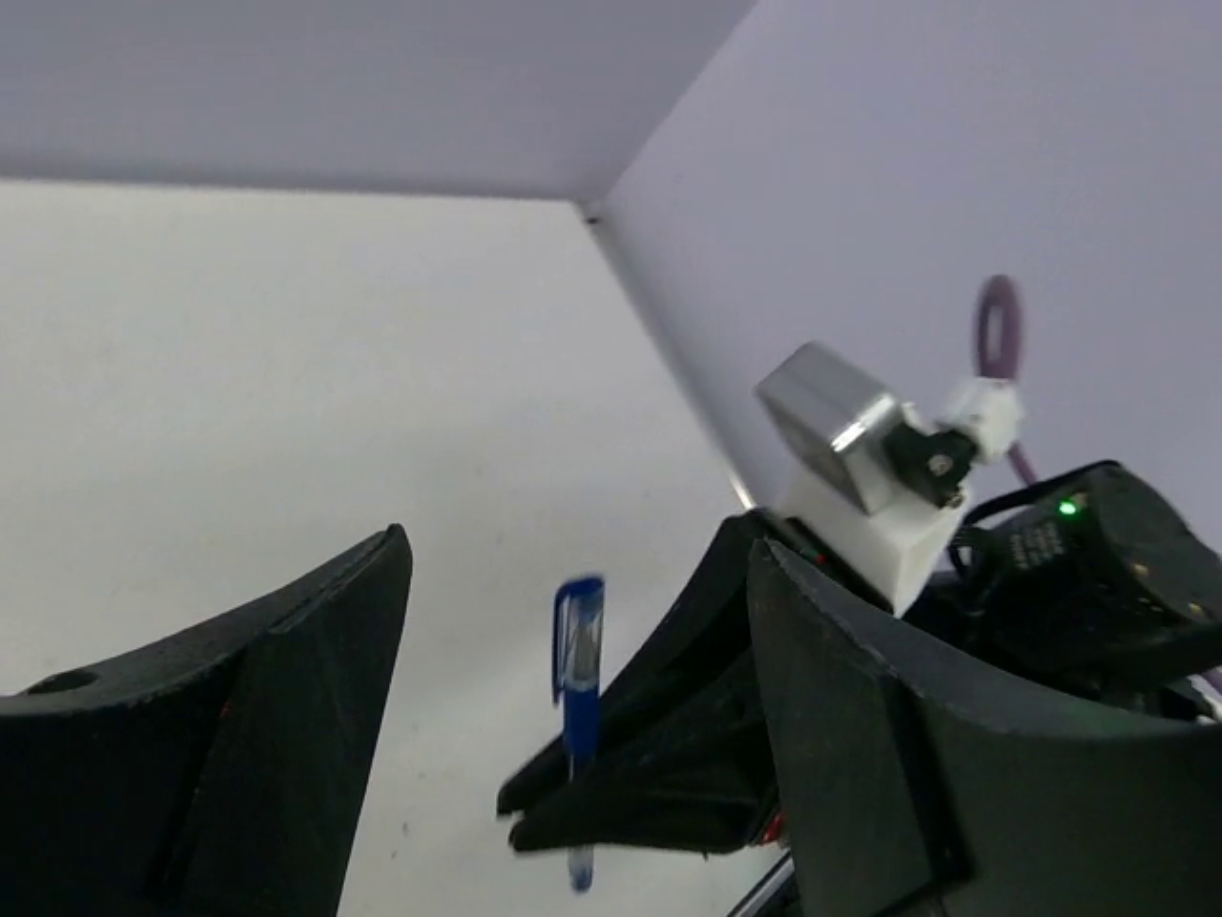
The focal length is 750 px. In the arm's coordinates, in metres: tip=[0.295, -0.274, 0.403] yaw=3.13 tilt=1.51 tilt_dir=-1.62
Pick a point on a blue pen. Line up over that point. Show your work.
Blue pen: at (579, 600)
Spot straight below the gripper: (206, 827)
Error right in the image ~ 0.022 m
Error up in the image ~ 0.009 m
Image right, in the arm's axes = (cos(yaw), sin(yaw)) = (cos(3.13), sin(3.13)) = (-1.000, 0.012)
Image up, in the arm's axes = (-sin(yaw), cos(yaw)) = (-0.012, -1.000)
Move = error right * image right + error up * image up = 0.022 * (-1.000, 0.012) + 0.009 * (-0.012, -1.000) = (-0.022, -0.009) m
New position = tip + move = (0.295, -0.274) + (-0.022, -0.009) = (0.273, -0.283) m
Length of the move = sqrt((-0.022)**2 + (-0.009)**2) = 0.024 m
Lined up before the move (within 0.02 m)? 0.024 >= 0.02, so no
